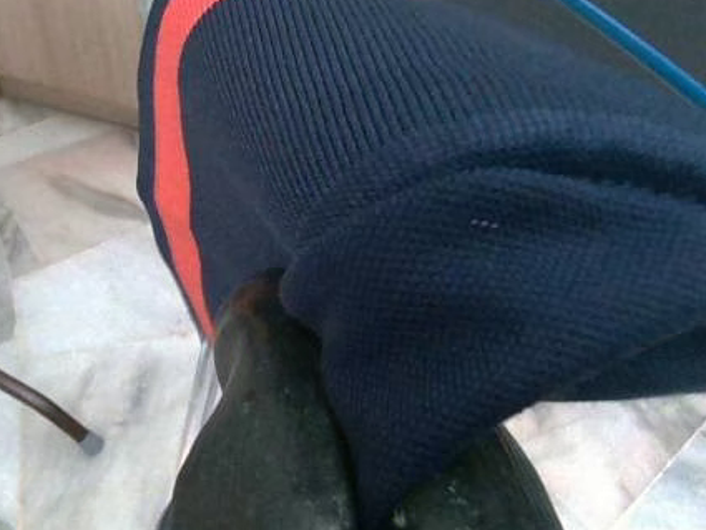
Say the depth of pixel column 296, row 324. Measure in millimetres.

About 72 millimetres.

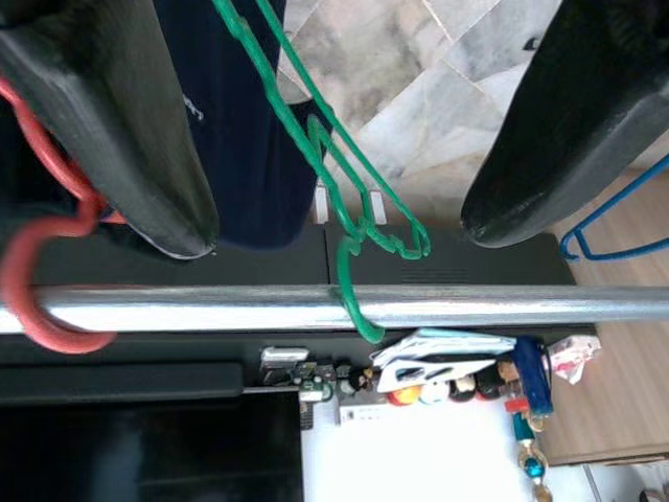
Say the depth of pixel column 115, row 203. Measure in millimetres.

About 72 millimetres.

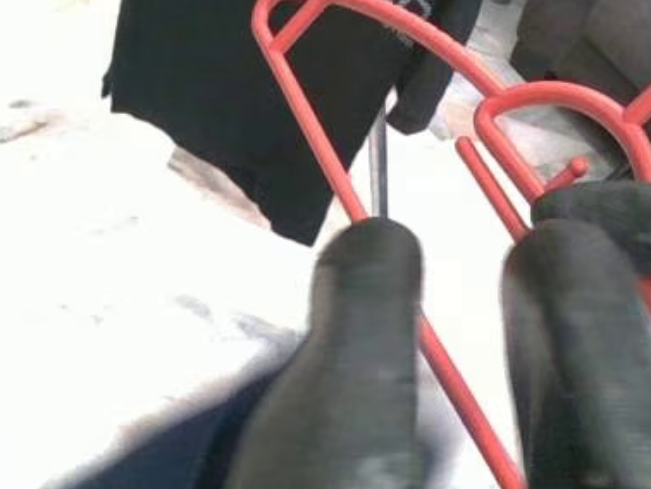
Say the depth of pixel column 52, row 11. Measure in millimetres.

About 1366 millimetres.

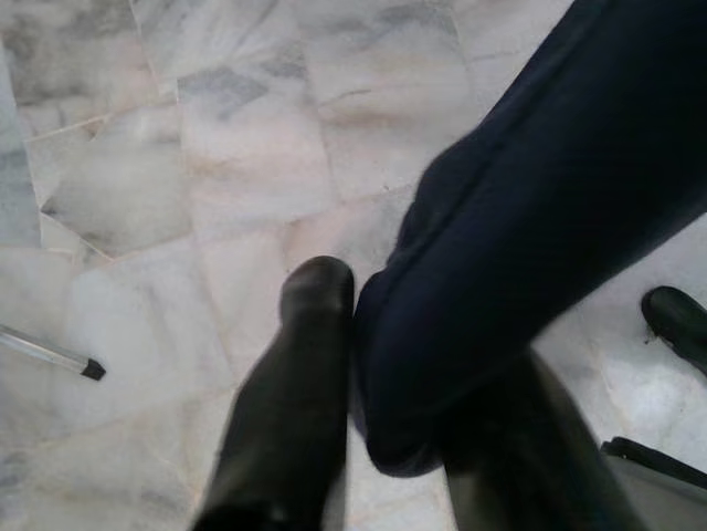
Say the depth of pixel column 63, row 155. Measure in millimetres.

About 886 millimetres.

